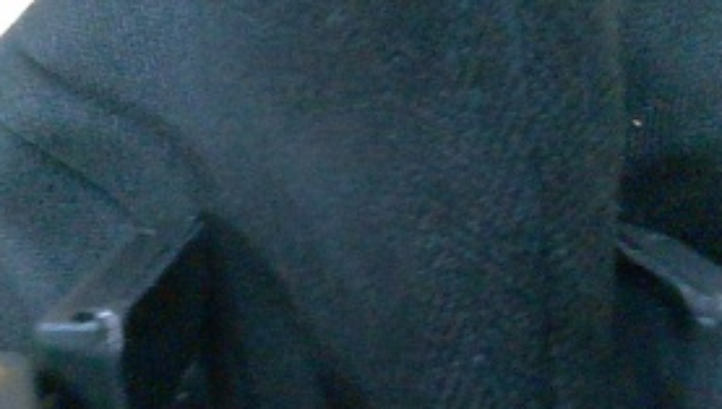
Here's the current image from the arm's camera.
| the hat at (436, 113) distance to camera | 8.8 cm |
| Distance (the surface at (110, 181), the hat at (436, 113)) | 6.3 cm |
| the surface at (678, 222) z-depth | 10.8 cm |
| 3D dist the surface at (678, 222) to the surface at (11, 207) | 12.6 cm |
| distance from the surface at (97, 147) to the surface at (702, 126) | 11.1 cm |
